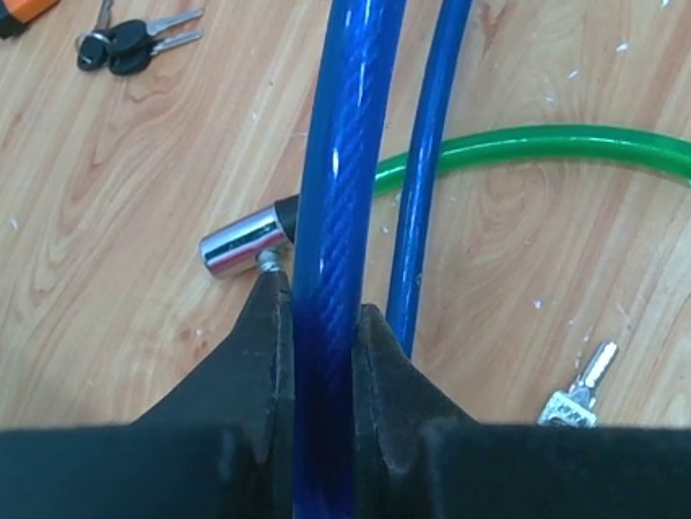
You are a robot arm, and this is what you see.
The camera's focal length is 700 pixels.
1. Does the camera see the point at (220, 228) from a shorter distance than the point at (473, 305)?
nope
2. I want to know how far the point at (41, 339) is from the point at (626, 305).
27.5 cm
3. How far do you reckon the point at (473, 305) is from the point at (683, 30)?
13.6 cm
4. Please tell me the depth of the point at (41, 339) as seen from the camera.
35.5 cm
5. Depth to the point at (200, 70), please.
35.2 cm
